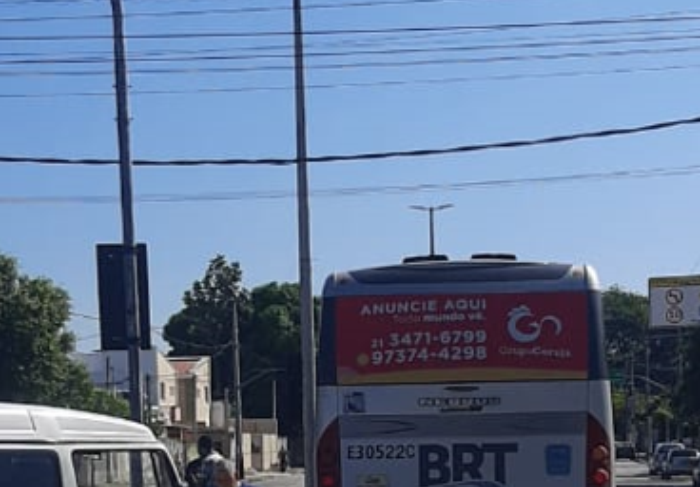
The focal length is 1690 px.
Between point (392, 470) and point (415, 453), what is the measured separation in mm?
258

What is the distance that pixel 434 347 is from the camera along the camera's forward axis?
50.2ft

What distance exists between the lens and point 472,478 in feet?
49.4

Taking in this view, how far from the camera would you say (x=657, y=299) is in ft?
238

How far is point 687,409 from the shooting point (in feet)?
248

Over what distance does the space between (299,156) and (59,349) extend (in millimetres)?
31091

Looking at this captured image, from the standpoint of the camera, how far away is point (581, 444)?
49.4 ft

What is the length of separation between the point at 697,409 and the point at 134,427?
65.4 metres

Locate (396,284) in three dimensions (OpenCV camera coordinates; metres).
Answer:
(0.43, 0.38, 15.49)

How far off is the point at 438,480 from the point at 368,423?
82 centimetres

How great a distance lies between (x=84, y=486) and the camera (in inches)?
415

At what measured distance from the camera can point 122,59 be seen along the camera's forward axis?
1801 cm

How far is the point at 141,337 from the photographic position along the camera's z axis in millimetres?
18061

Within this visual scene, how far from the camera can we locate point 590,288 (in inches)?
603

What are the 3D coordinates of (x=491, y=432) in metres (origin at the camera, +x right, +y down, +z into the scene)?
(1.27, 1.69, 15.10)

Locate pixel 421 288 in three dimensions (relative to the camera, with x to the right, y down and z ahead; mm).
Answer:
(650, 409, 15451)

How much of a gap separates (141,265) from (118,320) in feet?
2.16
